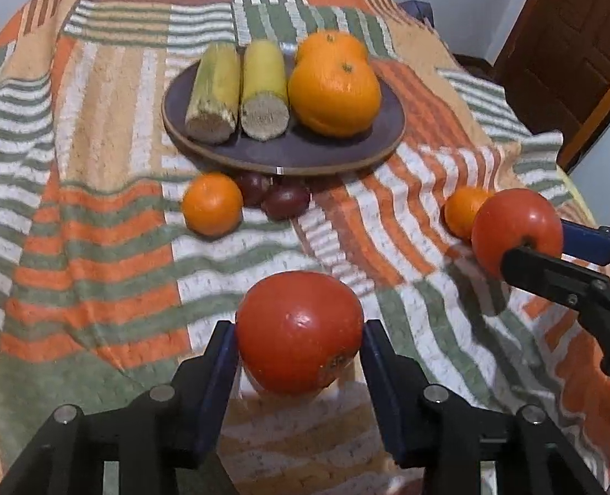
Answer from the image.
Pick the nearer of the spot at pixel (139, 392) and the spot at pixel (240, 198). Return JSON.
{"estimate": "spot at pixel (139, 392)"}
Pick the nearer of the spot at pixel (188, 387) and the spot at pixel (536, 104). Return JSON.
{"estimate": "spot at pixel (188, 387)"}
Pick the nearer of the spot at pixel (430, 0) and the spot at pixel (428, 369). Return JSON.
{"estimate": "spot at pixel (428, 369)"}
